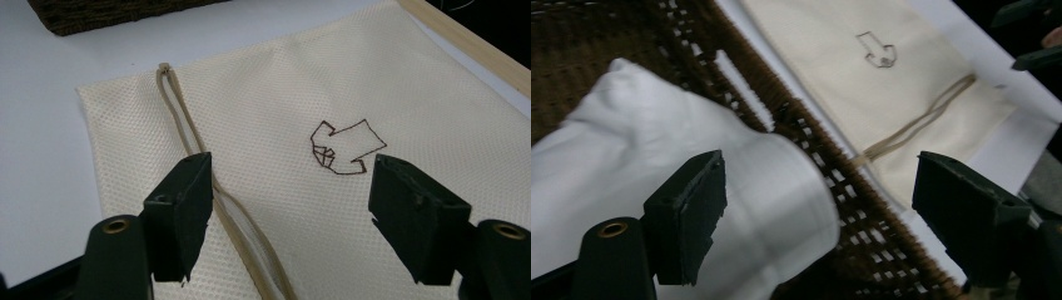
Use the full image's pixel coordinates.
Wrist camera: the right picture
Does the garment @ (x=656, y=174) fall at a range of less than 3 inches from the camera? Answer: Nope
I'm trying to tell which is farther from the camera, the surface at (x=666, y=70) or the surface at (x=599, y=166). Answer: The surface at (x=666, y=70)
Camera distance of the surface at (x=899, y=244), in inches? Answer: 6.0 inches
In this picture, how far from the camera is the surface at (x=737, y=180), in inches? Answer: 5.0 inches
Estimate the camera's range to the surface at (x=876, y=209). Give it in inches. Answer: 6.0 inches
